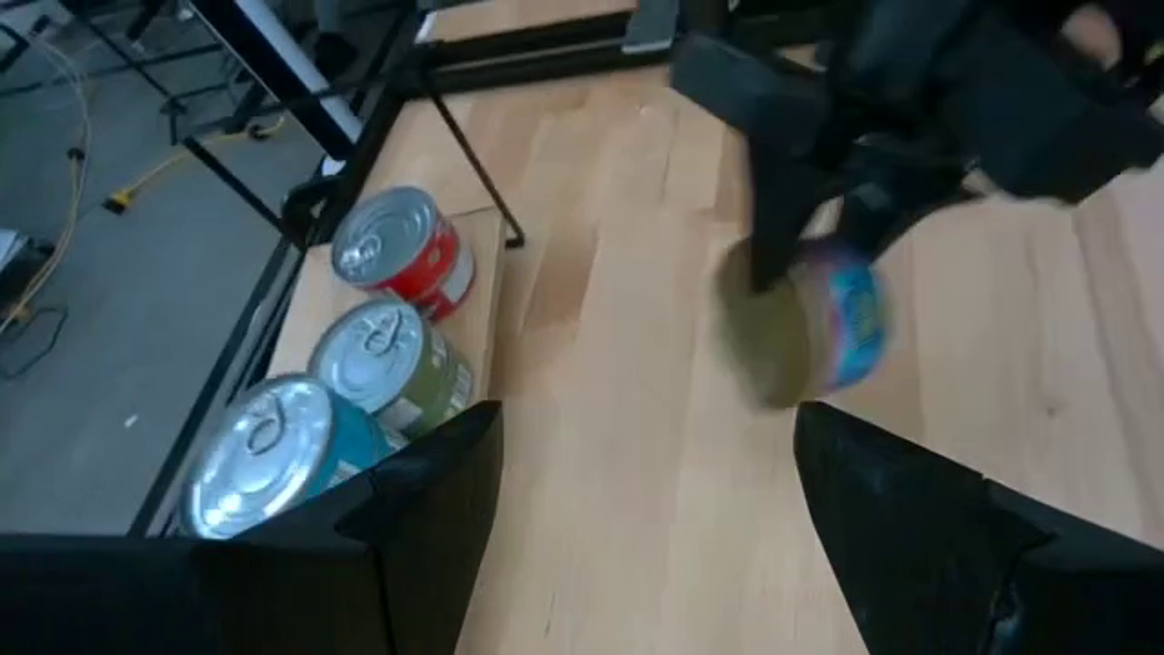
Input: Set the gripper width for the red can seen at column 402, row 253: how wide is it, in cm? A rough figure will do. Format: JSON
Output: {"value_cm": 10}
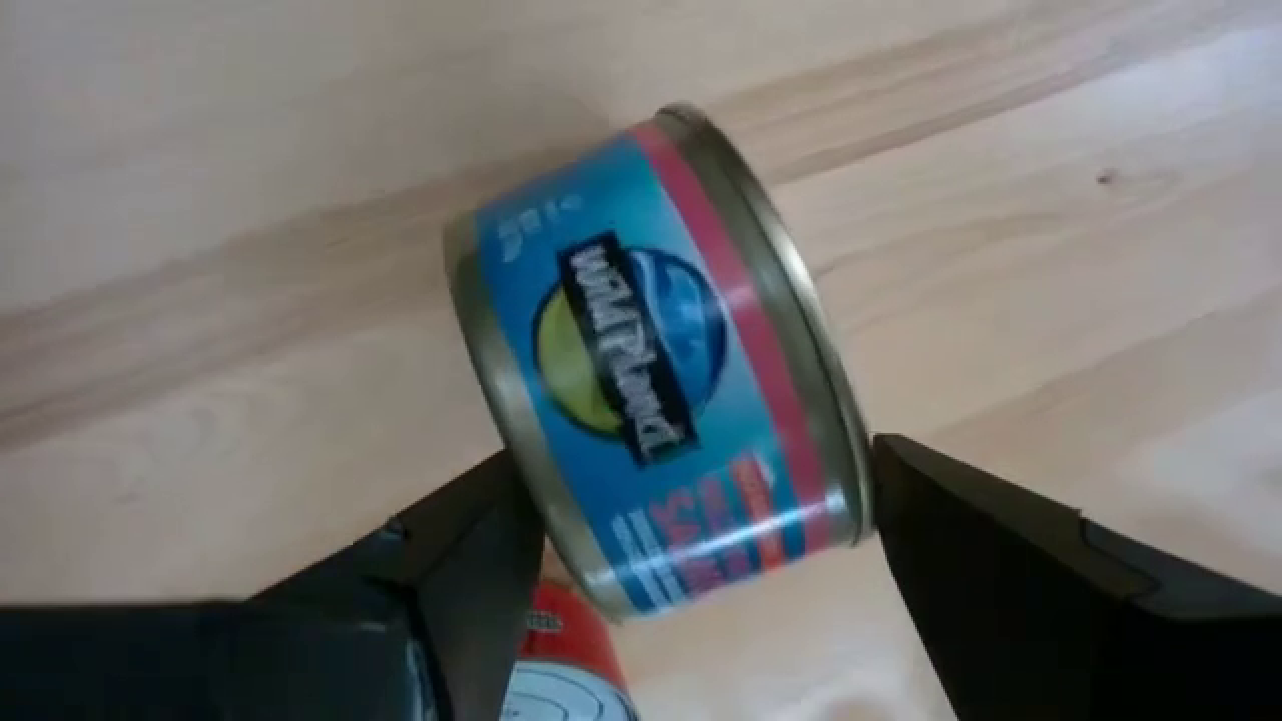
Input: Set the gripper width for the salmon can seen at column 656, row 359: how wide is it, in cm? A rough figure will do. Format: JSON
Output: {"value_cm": 4}
